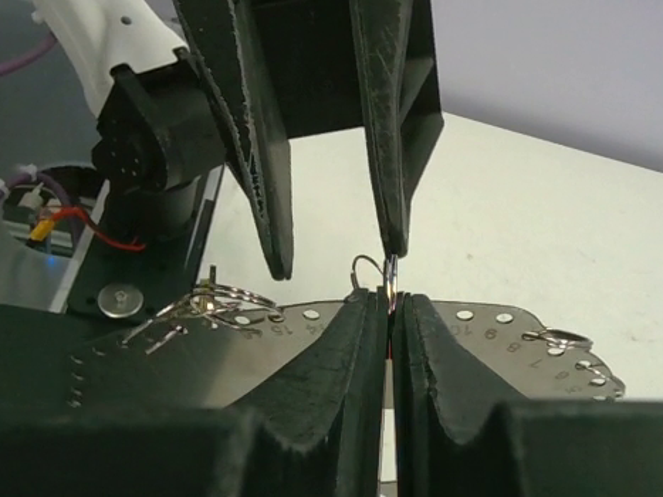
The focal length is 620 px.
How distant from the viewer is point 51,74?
59.8cm

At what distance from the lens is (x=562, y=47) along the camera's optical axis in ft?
2.222

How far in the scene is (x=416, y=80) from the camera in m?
0.198

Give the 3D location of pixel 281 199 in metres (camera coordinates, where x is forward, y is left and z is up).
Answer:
(0.176, 0.013, 0.014)

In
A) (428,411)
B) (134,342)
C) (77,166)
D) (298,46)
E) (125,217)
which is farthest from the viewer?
(77,166)

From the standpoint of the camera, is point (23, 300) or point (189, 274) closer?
point (23, 300)

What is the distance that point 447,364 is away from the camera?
0.096 m

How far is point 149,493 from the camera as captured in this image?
0.107ft

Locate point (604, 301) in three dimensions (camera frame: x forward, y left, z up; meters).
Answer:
(0.603, -0.279, -0.055)

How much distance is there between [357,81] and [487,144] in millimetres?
539

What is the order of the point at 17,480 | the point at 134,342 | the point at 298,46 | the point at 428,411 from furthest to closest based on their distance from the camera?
1. the point at 134,342
2. the point at 298,46
3. the point at 428,411
4. the point at 17,480

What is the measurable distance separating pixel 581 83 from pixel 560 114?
5.1 centimetres

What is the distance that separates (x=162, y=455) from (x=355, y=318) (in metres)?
0.090

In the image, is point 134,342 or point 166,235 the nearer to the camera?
point 134,342

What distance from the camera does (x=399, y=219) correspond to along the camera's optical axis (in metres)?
0.160

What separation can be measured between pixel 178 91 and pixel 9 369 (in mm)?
207

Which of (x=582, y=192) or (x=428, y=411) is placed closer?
(x=428, y=411)

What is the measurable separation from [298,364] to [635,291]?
2.034ft

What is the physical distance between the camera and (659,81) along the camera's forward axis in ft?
2.303

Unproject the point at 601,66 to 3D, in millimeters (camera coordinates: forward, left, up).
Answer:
(693, -320, 216)

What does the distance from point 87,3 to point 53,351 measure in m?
0.228

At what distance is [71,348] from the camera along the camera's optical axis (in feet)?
1.423

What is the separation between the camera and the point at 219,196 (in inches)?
22.08
